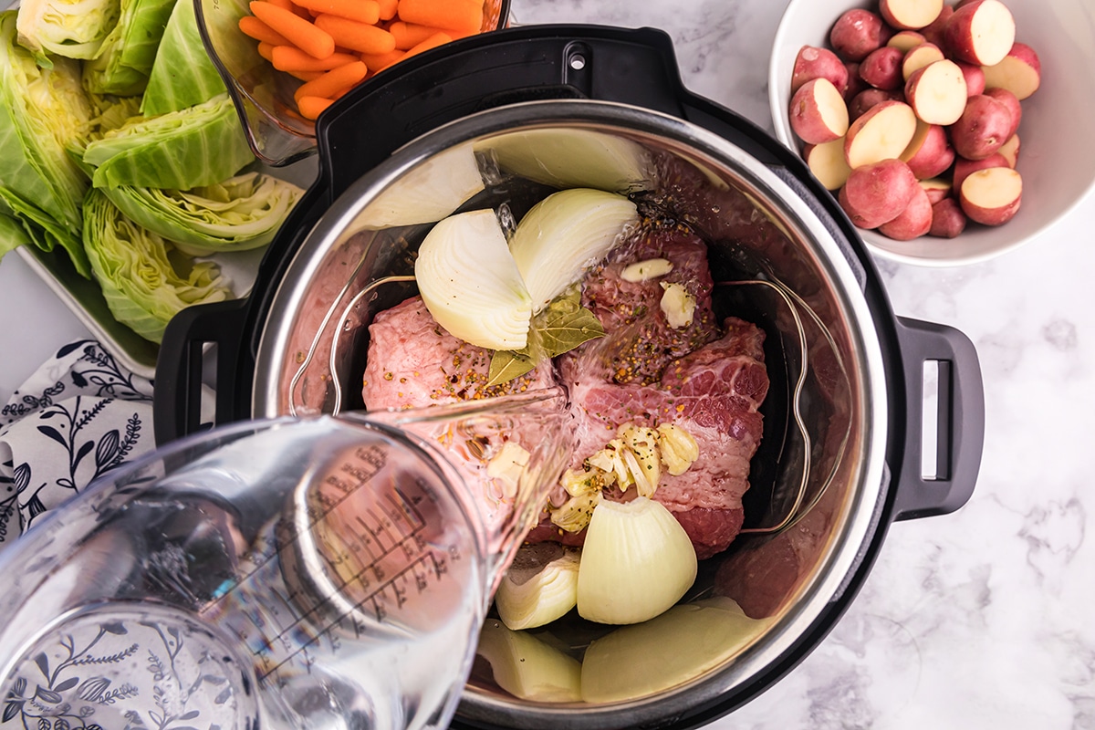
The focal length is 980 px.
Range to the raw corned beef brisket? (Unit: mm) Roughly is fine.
489
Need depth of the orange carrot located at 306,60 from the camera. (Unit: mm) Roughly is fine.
481
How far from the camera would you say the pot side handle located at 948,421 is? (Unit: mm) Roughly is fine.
419
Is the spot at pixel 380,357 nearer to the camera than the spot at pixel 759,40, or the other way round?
spot at pixel 380,357
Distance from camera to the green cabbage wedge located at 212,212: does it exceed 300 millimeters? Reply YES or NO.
YES
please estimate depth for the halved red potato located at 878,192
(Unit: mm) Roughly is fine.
470
